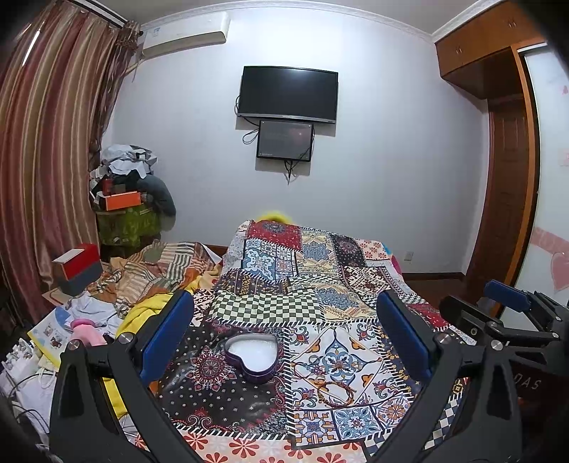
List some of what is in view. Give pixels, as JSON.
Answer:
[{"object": "quilt", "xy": [349, 285]}]

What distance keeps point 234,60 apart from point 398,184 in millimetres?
1707

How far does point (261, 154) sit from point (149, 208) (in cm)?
97.9

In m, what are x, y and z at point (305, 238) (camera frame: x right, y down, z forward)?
(0.092, 0.040, 0.998)

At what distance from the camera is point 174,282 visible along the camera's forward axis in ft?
2.893

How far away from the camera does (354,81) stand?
139.7 centimetres

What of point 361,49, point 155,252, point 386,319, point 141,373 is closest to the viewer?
point 141,373

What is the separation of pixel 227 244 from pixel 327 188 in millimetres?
933

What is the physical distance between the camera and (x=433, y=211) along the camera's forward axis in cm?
167.6

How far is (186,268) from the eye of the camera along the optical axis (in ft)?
3.281

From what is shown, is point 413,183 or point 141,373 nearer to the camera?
point 141,373

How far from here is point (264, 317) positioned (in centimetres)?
45.5

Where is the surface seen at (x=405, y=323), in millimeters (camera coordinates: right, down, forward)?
(52, 41, 78)

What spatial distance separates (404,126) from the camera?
58.41 inches

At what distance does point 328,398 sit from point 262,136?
155.1cm

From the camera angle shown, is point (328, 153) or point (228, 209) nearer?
point (328, 153)

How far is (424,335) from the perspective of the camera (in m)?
0.067

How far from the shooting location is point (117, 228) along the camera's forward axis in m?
1.270
